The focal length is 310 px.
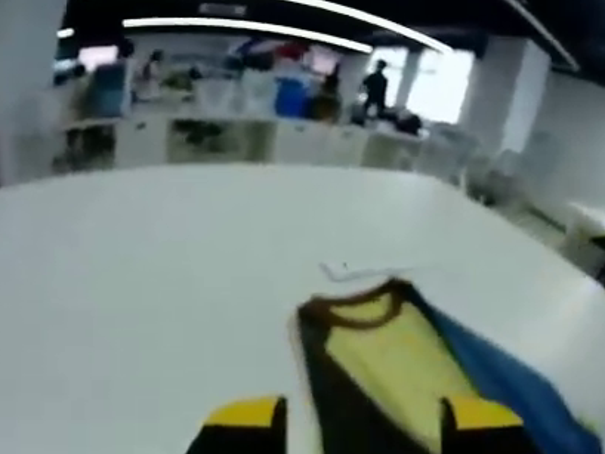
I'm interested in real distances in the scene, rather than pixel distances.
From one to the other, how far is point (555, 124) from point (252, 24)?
5.722 metres

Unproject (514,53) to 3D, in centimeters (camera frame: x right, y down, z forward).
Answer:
(268.9, -252.7, 311.5)

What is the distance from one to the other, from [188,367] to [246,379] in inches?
2.47

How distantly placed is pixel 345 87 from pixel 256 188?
528.5cm

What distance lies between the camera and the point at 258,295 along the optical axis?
0.409 m

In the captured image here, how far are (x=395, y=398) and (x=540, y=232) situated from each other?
424.8cm

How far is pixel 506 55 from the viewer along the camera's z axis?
322.2cm

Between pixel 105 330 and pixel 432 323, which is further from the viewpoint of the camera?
pixel 432 323

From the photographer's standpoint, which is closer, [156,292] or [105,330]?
[105,330]

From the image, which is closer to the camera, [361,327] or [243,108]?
[361,327]

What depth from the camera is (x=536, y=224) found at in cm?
362.6

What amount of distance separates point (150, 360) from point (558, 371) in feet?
1.739

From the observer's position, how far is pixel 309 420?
24.8 centimetres

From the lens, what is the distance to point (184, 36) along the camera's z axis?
5266 mm

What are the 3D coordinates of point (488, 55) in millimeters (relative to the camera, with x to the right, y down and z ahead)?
(2510, -2628, 3497)

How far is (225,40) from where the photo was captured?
5585mm

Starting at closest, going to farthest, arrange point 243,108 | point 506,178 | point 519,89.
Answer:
point 243,108, point 506,178, point 519,89

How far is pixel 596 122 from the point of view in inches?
113.51

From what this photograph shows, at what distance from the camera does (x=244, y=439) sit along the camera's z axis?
0.072m

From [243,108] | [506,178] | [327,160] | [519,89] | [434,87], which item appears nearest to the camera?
[243,108]

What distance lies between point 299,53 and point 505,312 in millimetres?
6264

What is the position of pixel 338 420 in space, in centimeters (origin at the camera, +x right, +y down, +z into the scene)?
(2.6, 17.0, 23.9)

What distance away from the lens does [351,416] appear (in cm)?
24.4
